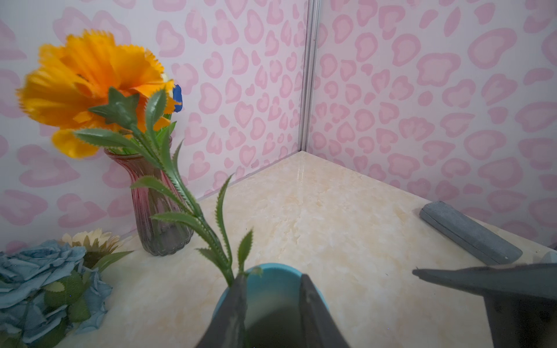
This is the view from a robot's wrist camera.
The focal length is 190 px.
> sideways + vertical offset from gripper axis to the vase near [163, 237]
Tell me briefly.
Shift 21.1cm to the left and 19.3cm down.
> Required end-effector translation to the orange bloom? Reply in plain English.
8.6cm to the left, 8.9cm up and 4.6cm forward in the gripper frame.
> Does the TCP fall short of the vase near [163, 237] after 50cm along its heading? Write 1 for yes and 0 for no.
0
